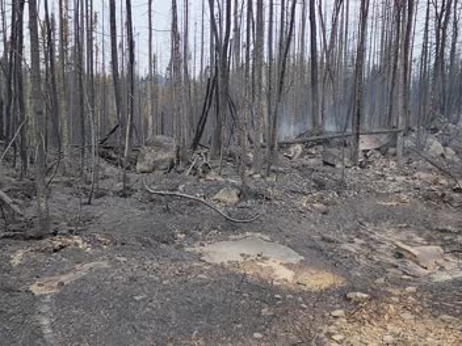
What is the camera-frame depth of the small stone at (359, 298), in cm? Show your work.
Opposite edges: (345, 297), (370, 297)
True size parallel to the image plane: about 27.0 cm
Apparent size = 370 - 345 = 25 px
Focal length: about 500 px
Distance from the camera = focal length * true size / apparent size = 500 * 27.0 / 25 = 540.0 cm
